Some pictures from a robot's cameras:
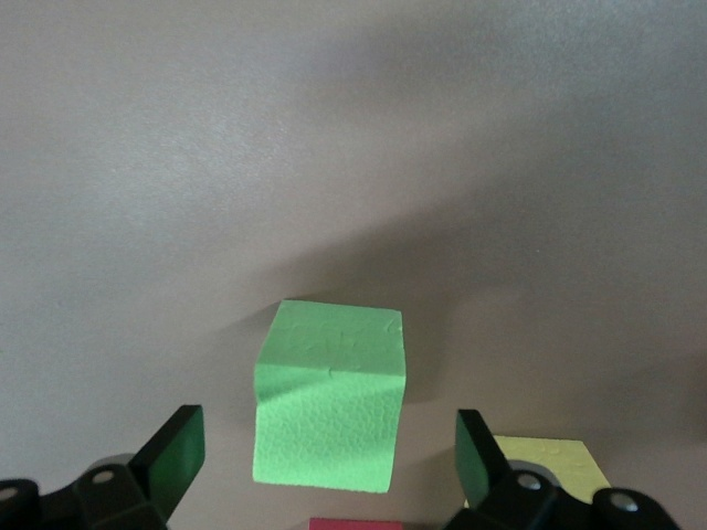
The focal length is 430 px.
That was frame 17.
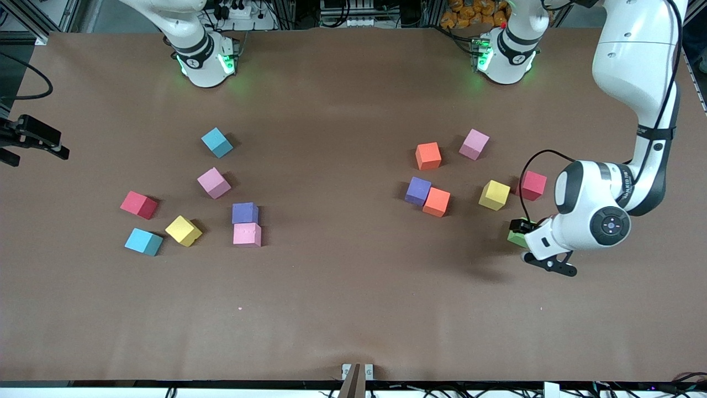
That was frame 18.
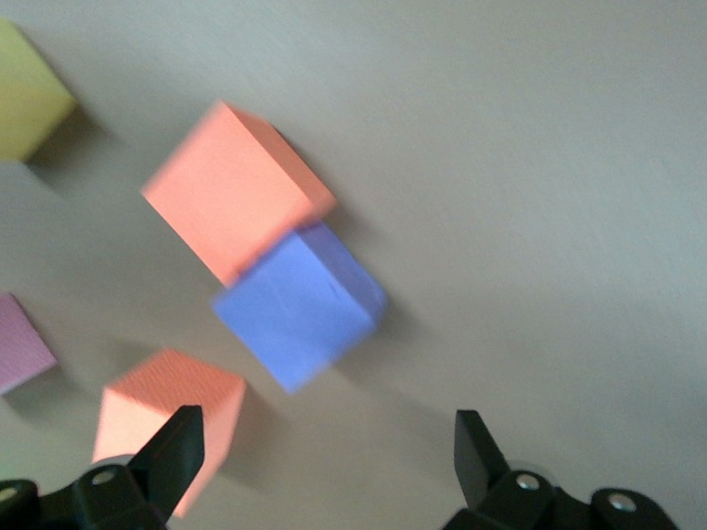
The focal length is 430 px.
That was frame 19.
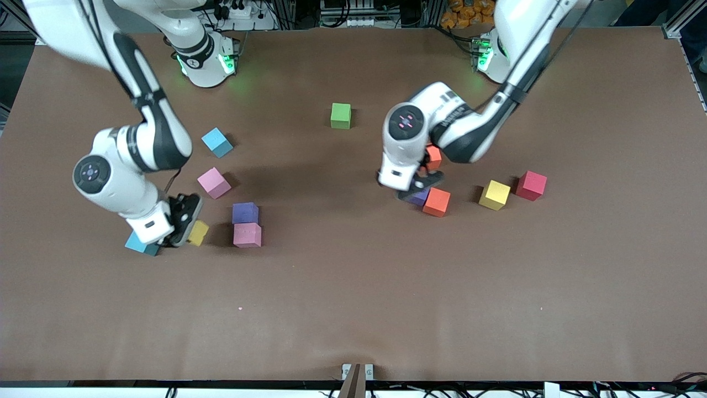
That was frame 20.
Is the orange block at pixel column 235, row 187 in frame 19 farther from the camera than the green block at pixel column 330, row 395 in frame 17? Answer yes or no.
Yes.
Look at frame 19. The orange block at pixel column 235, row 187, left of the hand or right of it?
Left.
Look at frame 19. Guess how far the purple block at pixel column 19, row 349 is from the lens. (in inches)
11.4 inches.
